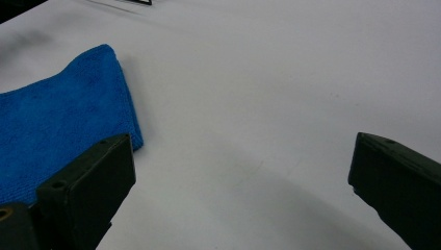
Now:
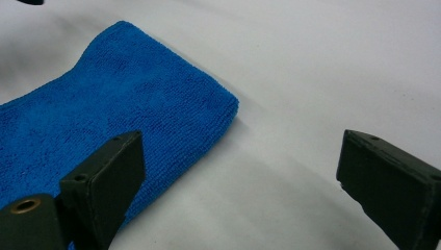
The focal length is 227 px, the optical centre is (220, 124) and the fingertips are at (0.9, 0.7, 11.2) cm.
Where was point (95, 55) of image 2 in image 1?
[75, 69]
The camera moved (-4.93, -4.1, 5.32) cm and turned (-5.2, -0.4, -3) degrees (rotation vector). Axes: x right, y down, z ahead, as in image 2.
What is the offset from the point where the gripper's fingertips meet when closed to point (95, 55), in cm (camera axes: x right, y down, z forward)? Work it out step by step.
Match in image 1: (75, 69)
Lens distortion: small
Without the rotation = (75, 69) rotated by (5.2, 0.4, 3) degrees = (77, 39)
Shift in x = 77 − 95 = -18 px
Pixels from centre = 77 − 220 = -143 px
Depth = (focal length × move right − pixels from centre × move ahead) ÷ shift = (227 × (-4.93) − (-143) × 5.32) ÷ (-18) = (-1119.11 − (-760.76)) ÷ (-18) = -358.35 ÷ (-18) = 19.9 cm
Right of the camera ≈ -11.1 cm
Down from the camera ≈ -6.1 cm
Offset = (right, down, depth) − fingertips = (-11.1, -6.1, 19.9) − (0.9, 0.7, 11.2) = (-12.0, -6.8, 8.7) cm
Would closing now pinch that exact spot? no
